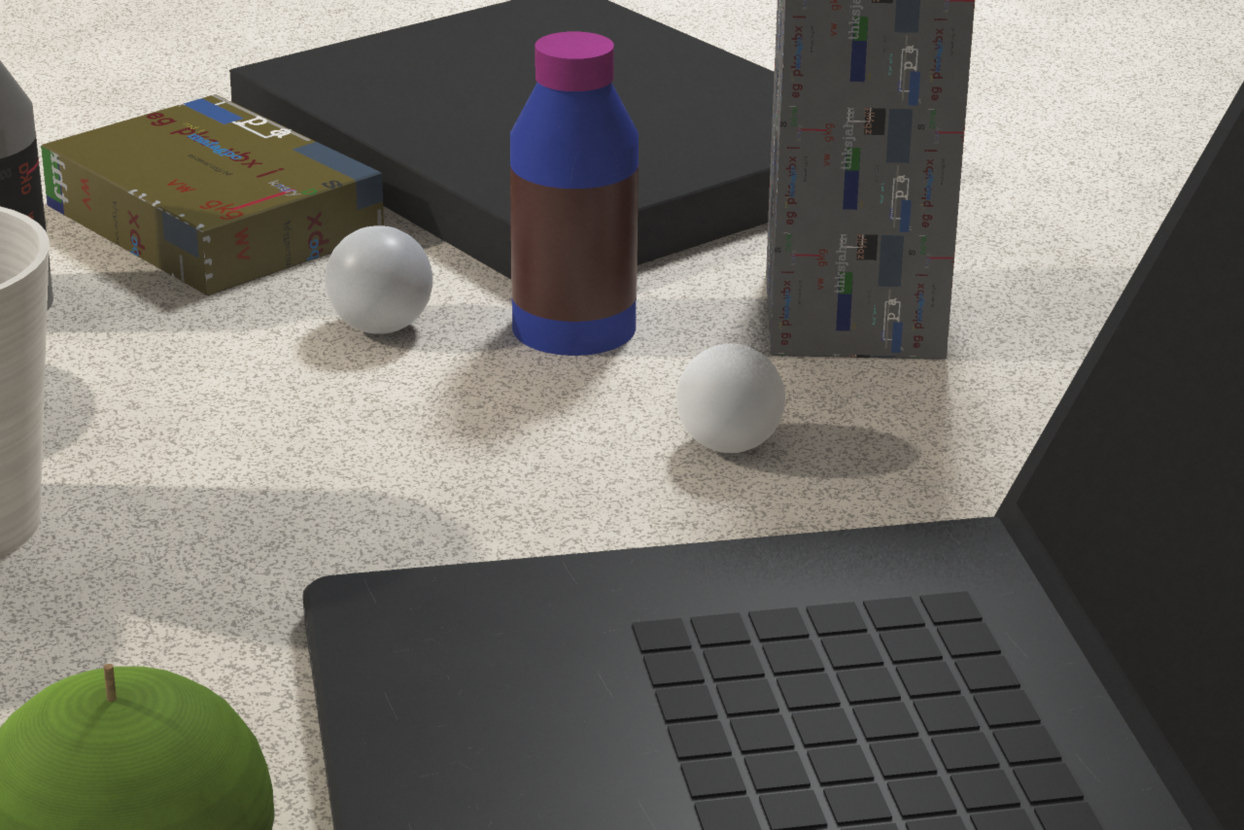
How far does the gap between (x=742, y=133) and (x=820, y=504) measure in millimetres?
285

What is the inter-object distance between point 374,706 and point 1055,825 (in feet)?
0.673

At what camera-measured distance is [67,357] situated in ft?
3.249

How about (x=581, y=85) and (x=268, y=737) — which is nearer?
(x=268, y=737)

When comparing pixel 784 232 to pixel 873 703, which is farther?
pixel 784 232

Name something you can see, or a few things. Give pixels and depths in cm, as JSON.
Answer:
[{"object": "bottle", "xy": [573, 203], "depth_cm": 96.5}]

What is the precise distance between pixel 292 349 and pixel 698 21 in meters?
0.423

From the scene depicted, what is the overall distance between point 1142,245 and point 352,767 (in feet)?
1.644

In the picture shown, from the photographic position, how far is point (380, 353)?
99.6 centimetres

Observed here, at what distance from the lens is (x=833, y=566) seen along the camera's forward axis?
0.837m

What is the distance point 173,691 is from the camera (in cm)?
66.6

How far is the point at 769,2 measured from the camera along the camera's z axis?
4.488ft

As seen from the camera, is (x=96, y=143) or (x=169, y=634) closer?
(x=169, y=634)

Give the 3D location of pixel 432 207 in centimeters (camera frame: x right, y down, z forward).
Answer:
(-8.1, -8.9, 108.8)

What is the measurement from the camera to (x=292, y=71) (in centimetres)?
119.5

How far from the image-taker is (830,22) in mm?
931

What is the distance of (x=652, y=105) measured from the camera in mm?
1161

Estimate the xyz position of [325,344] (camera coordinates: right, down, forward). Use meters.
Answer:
(-0.118, -0.028, 1.002)
